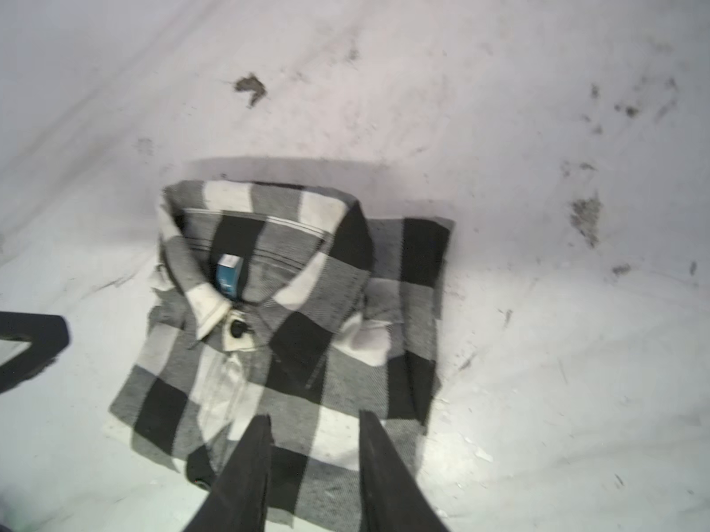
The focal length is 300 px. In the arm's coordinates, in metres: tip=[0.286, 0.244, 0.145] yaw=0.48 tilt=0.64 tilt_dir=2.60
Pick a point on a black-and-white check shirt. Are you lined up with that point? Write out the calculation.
Black-and-white check shirt: pixel (337, 303)
Where the gripper would land if lowered straight down: (361, 360)
Gap right in the picture ≈ -0.013 m
Gap up in the picture ≈ 0.032 m
Picture right, in the arm's axes = (cos(yaw), sin(yaw)) = (cos(0.48), sin(0.48)) = (0.887, 0.462)
Picture up, in the arm's axes = (-sin(yaw), cos(yaw)) = (-0.462, 0.887)
Move = gap right × picture right + gap up × picture up = -0.013 × (0.887, 0.462) + 0.032 × (-0.462, 0.887) = (-0.026, 0.022) m
New position = tip + move = (0.286, 0.244) + (-0.026, 0.022) = (0.260, 0.266) m
Length of the move = √((-0.026)² + 0.022²) = 0.034 m
Lined up (within 0.02 m)? 0.034 ≥ 0.02, so no
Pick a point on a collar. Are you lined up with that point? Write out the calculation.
Collar: pixel (296, 320)
Where the gripper would land if lowered straight down: (361, 360)
Gap right in the picture ≈ -0.037 m
Gap up in the picture ≈ 0.023 m
Picture right, in the arm's axes = (cos(yaw), sin(yaw)) = (cos(0.48), sin(0.48)) = (0.887, 0.462)
Picture up, in the arm's axes = (-sin(yaw), cos(yaw)) = (-0.462, 0.887)
Move = gap right × picture right + gap up × picture up = -0.037 × (0.887, 0.462) + 0.023 × (-0.462, 0.887) = (-0.043, 0.003) m
New position = tip + move = (0.286, 0.244) + (-0.043, 0.003) = (0.243, 0.247) m
Length of the move = √((-0.043)² + 0.003²) = 0.043 m
Lined up (within 0.02 m)? 0.043 ≥ 0.02, so no
